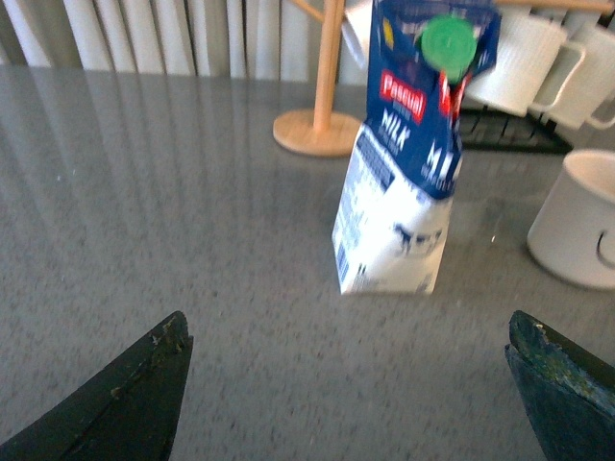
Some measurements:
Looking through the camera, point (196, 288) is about 0.284 meters away.
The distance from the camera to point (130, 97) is 0.574 meters.
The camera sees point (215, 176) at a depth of 0.415 meters.
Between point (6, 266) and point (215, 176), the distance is 0.201 meters.
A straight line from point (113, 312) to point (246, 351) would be 0.097 meters long.
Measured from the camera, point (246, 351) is 0.246 meters away.
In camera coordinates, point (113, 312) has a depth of 0.261 meters.
